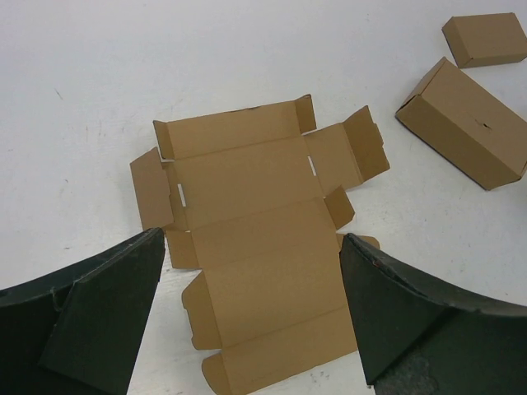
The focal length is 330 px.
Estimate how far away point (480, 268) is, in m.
0.441
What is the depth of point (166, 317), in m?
0.356
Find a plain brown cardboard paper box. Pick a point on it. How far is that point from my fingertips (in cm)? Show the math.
Where the fingertips would meet: at (250, 238), depth ~ 14.9 cm
Plain brown cardboard paper box: at (240, 206), depth ~ 40.4 cm
Forward = object depth - fingertip depth = 40.4 - 14.9 = 25.5 cm
Right of the fingertips ~ -2.1 cm
Down from the fingertips ~ -1.1 cm
Straight-line distance = sqrt(forward**2 + right**2 + down**2) = sqrt(25.5**2 + (-2.1)**2 + (-1.1)**2) = 25.6 cm
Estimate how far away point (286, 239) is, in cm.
40.2
